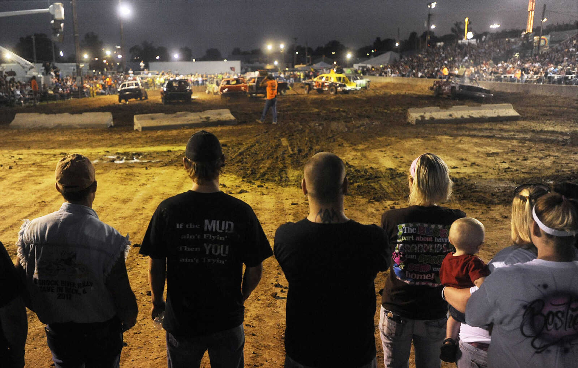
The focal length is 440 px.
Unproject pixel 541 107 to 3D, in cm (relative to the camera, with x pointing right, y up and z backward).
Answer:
(1347, 411, -2377)

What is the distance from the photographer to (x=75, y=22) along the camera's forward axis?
33938 mm

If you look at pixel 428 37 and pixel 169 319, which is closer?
pixel 169 319

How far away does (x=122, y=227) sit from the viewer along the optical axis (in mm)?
7500

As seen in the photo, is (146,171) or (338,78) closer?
(146,171)

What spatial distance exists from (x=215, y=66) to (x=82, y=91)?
39.7 meters

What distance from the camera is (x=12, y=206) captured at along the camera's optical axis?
28.5ft

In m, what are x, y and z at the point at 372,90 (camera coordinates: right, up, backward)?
(7.18, 7.97, -38.03)

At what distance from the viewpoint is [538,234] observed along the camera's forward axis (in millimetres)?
2109

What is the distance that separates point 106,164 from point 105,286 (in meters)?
10.5

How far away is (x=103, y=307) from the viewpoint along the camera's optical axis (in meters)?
2.65

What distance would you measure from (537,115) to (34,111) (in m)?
27.5

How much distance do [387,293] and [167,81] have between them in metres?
28.7

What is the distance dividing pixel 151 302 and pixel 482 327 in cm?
409

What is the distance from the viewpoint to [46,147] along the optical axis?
15.0 metres

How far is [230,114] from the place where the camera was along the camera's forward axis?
65.4ft

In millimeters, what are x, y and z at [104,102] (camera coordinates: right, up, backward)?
(-13761, 6099, -33094)

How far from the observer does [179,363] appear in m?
2.72

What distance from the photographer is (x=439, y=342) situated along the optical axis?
304 centimetres

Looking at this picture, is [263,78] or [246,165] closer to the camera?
[246,165]

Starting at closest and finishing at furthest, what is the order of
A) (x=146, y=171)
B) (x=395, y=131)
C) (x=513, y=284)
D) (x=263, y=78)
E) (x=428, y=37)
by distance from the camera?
(x=513, y=284) < (x=146, y=171) < (x=395, y=131) < (x=263, y=78) < (x=428, y=37)

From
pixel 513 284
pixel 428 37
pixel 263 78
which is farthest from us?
pixel 428 37

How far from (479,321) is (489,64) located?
50598 mm
